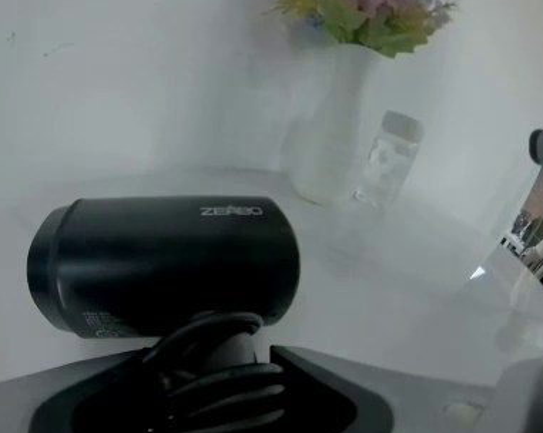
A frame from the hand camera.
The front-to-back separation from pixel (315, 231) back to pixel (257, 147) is 9.3 cm.
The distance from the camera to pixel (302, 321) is 15.4 cm.
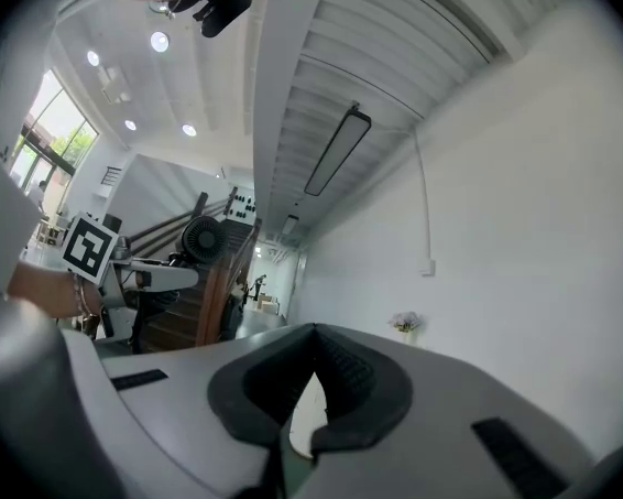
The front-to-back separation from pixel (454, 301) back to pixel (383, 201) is 83.9 cm.
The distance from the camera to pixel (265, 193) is 278.2 cm.
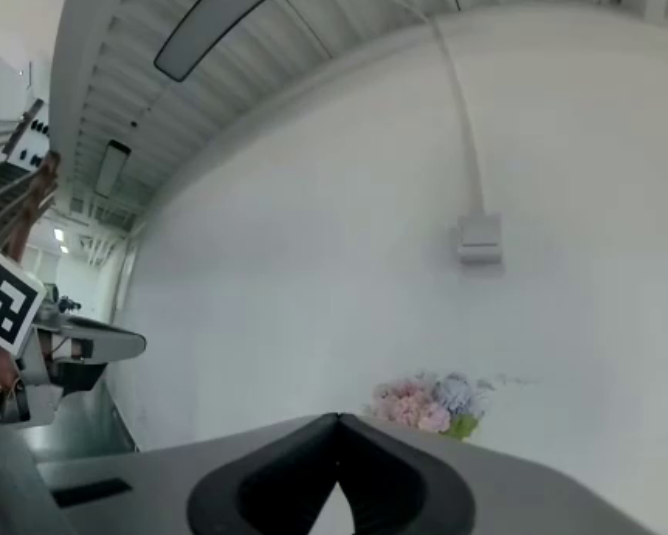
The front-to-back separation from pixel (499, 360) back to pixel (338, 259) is 28.6 cm.
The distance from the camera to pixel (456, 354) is 39.7 cm.
